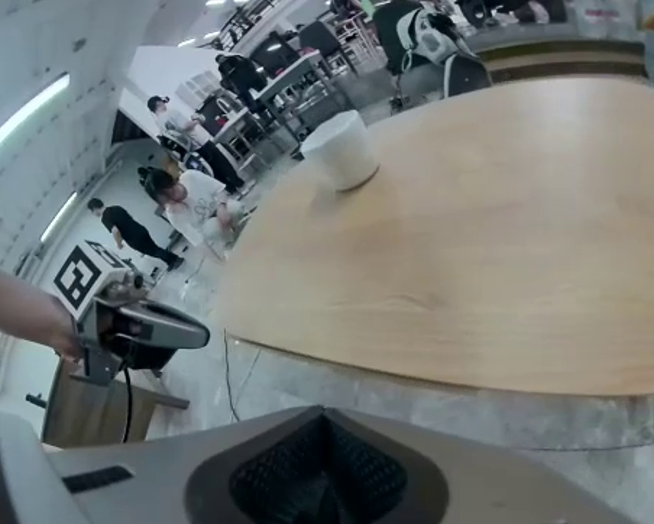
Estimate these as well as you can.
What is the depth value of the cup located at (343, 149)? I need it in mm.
About 321 mm.
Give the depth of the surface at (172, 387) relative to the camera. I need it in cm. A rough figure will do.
About 131 cm.
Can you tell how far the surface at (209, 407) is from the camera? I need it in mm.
About 963 mm.
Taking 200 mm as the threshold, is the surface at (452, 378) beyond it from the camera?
No.
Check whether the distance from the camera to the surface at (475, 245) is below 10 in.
Yes.
